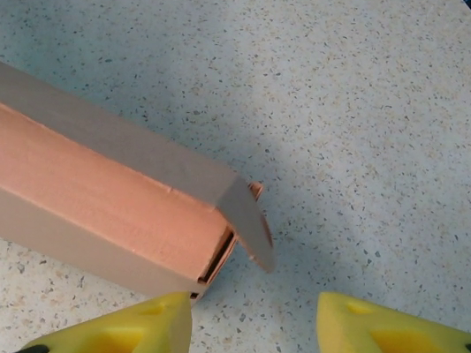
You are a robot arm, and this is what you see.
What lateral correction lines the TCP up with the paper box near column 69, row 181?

Left 6.0 cm

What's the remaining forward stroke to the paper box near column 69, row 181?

~3.3 cm

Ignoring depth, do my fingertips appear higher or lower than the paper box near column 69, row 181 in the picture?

Lower

